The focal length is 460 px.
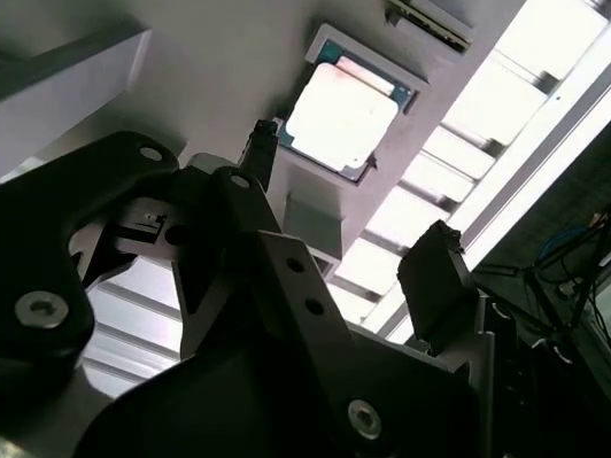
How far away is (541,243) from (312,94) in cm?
124.6

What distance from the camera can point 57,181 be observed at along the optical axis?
0.085 meters

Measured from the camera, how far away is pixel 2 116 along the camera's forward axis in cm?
12.2

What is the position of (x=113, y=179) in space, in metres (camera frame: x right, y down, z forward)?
(-0.039, -0.010, 0.092)

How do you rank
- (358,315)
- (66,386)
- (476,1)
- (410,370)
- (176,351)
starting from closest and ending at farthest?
(66,386) → (410,370) → (476,1) → (358,315) → (176,351)

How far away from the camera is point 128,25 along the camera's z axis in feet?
0.677

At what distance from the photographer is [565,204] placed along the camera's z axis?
1.188 m

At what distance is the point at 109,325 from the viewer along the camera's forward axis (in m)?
0.323

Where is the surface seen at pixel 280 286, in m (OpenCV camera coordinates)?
(-0.004, 0.010, 0.081)

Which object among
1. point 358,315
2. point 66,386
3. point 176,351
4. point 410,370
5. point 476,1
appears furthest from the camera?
point 176,351

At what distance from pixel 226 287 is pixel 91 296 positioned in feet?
0.820

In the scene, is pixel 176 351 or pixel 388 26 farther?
pixel 176 351

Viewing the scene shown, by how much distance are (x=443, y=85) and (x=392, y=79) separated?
0.029m

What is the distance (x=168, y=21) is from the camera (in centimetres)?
20.8

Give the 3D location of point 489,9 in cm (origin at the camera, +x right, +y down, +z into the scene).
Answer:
(8.1, -9.7, 19.8)

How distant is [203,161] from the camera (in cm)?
12.2

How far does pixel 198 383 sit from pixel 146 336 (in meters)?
0.286

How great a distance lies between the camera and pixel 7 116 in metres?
0.124

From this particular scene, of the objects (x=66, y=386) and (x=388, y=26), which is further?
(x=388, y=26)

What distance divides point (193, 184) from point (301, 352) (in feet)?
0.184

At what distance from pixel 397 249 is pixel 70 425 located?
0.237 metres

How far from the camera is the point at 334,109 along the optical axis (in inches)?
8.27

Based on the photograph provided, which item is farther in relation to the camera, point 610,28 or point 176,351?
point 176,351
